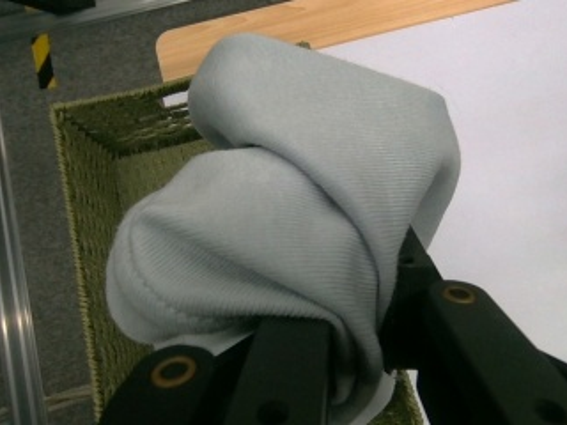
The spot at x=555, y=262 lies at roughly 43 cm from the camera.
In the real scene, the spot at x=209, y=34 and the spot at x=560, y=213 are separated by 52 cm, point to point.
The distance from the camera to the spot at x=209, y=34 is 54 cm.
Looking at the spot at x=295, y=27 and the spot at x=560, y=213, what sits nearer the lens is the spot at x=560, y=213.
